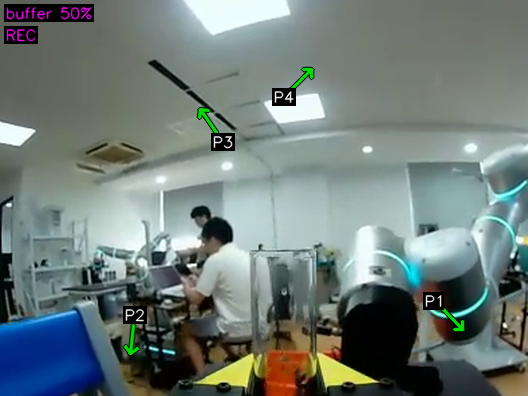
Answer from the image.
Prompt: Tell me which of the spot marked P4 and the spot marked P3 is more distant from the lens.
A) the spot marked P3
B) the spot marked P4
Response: A

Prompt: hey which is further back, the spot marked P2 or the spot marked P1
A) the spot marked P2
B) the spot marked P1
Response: A

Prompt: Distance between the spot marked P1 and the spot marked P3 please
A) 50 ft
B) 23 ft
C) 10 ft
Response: C

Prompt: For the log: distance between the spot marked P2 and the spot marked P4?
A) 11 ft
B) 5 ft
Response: A

